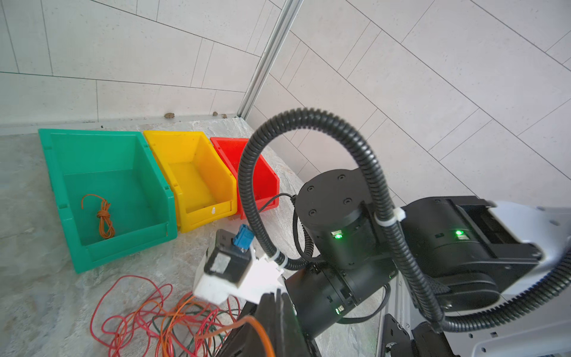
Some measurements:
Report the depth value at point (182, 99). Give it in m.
Roughly 0.545 metres from the viewpoint.

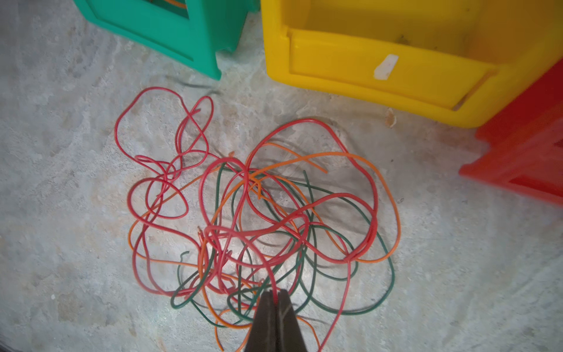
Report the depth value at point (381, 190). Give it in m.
Roughly 0.149 metres from the viewpoint.

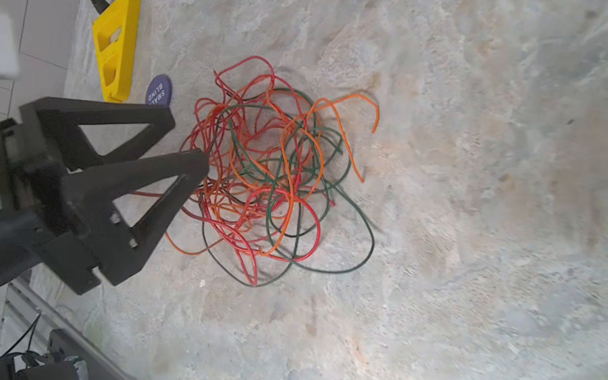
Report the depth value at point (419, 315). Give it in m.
Roughly 0.242 metres from the viewpoint.

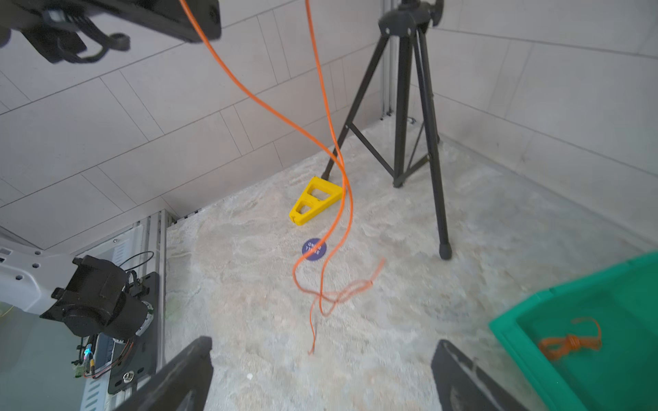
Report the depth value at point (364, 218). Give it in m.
Roughly 0.482 metres from the viewpoint.

